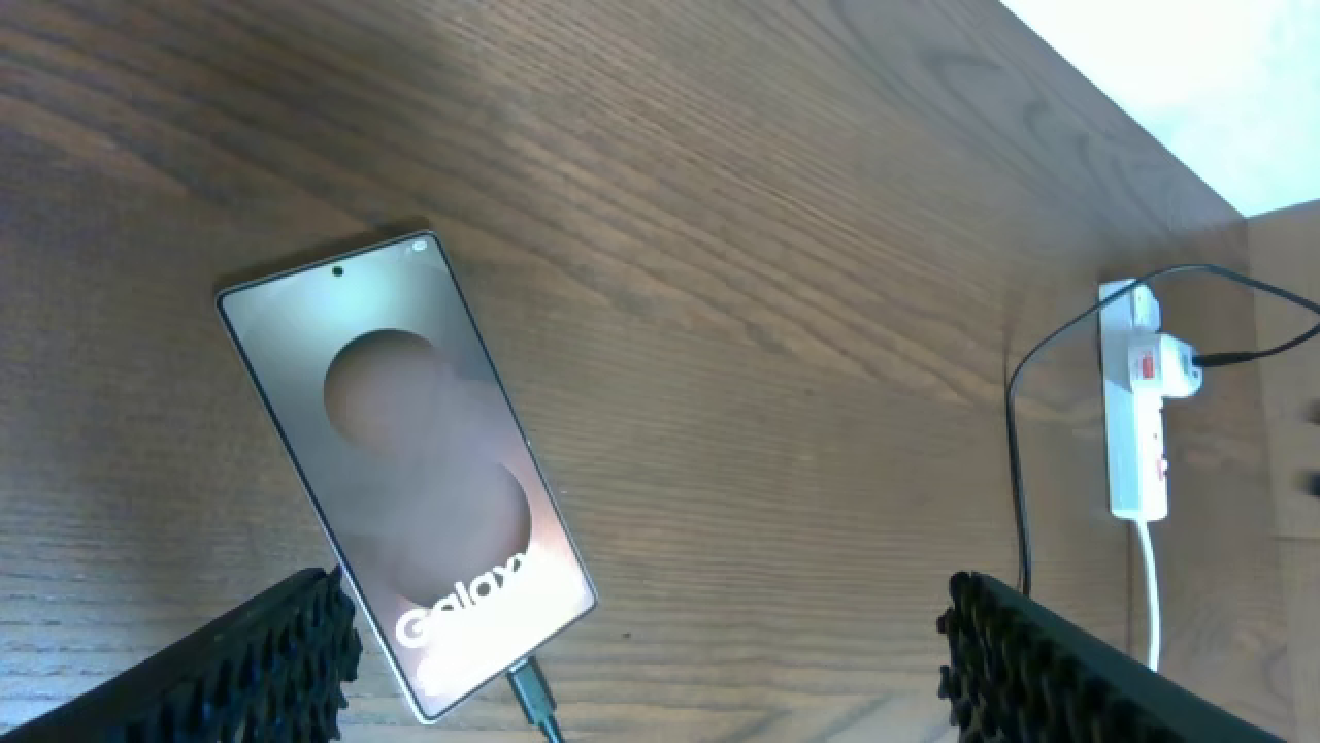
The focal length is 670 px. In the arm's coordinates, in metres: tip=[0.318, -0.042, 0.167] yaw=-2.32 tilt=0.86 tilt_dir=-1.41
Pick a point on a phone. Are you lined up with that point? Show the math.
Phone: at (355, 337)
Where the gripper would land if it went straight down: (378, 541)
Offset right in the picture ≈ -0.014 m
Offset up in the picture ≈ 0.071 m
Picture right, in the arm's axes = (cos(yaw), sin(yaw)) = (cos(-2.32), sin(-2.32)) = (-0.681, -0.732)
Picture up, in the arm's axes = (-sin(yaw), cos(yaw)) = (0.732, -0.681)
Move = offset right · picture right + offset up · picture up = -0.014 · (-0.681, -0.732) + 0.071 · (0.732, -0.681) = (0.062, -0.038) m
New position = tip + move = (0.318, -0.042) + (0.062, -0.038) = (0.380, -0.080) m
Distance to move = √(0.062² + (-0.038)²) = 0.073 m
Lined up (within 0.02 m)? 0.073 ≥ 0.02, so no
